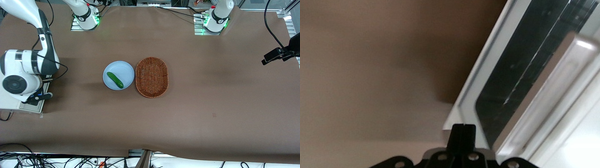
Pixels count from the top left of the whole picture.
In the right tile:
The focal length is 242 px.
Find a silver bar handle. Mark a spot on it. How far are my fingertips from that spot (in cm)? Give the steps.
Where the fingertips would meet: pixel (467, 133), depth ≈ 15.5 cm
Silver bar handle: pixel (554, 82), depth ≈ 19.0 cm
Ahead = object depth − fingertip depth = 19.0 − 15.5 = 3.5 cm
Right of the fingertips ≈ 6.7 cm
Down from the fingertips ≈ -2.9 cm
Straight-line distance = √(ahead² + right² + down²) = √(3.5² + 6.7² + (-2.9)²) = 8.1 cm
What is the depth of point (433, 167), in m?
0.099
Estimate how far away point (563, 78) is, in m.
0.189
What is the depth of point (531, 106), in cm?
20.0
